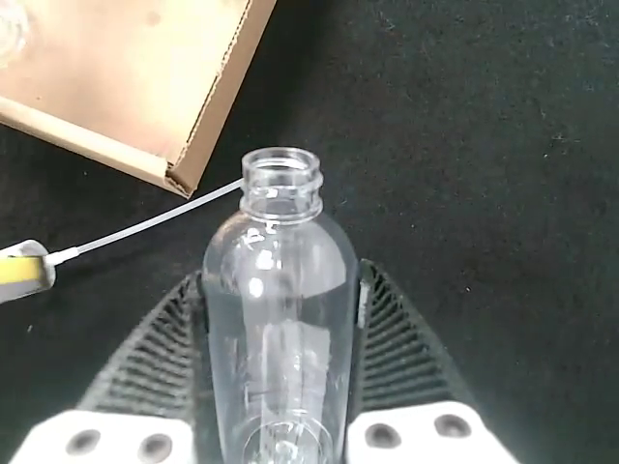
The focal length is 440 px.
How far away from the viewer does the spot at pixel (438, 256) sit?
Maybe 20.8 centimeters.
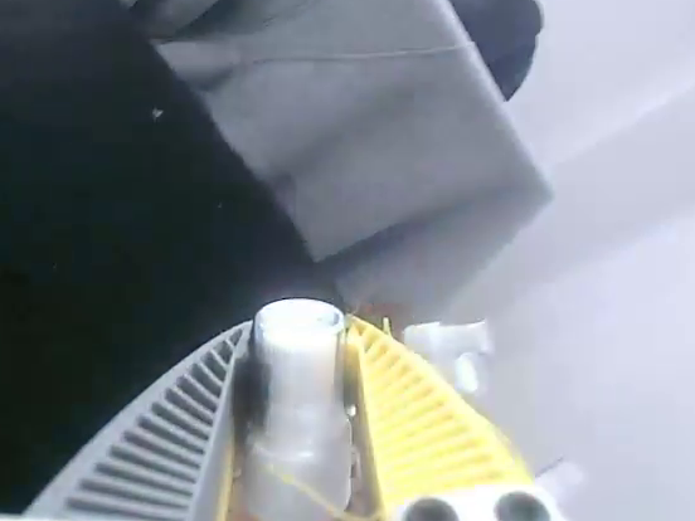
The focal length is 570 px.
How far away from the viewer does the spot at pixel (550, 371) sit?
Maybe 121.1 centimeters.
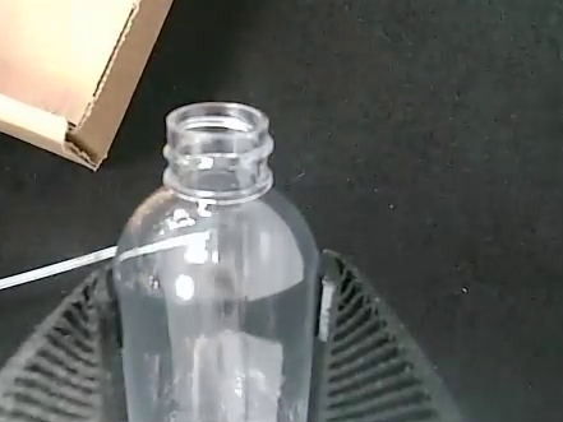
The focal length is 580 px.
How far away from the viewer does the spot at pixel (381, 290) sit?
Maybe 20.9 centimeters.
